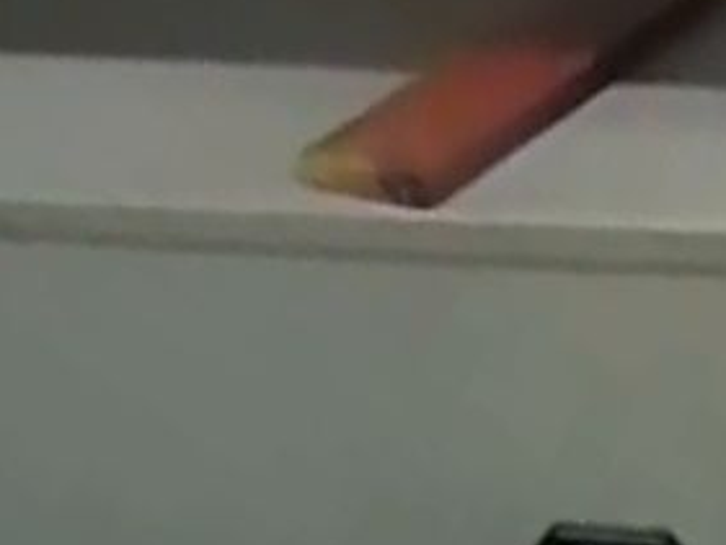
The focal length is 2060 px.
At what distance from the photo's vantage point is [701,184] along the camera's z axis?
48.0 cm

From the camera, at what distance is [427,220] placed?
0.458m

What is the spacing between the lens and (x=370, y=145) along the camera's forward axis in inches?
18.65

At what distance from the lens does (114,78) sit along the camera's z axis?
23.12 inches

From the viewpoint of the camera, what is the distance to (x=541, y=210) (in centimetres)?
46.6

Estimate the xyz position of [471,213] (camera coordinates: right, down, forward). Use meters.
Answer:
(0.024, -0.013, 0.462)

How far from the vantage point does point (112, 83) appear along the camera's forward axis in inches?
23.08

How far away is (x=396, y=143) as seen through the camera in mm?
473

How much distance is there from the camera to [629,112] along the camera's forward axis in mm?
505

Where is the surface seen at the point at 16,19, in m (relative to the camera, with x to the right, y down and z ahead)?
(-0.106, -0.078, 0.636)

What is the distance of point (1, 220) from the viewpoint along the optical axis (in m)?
0.498
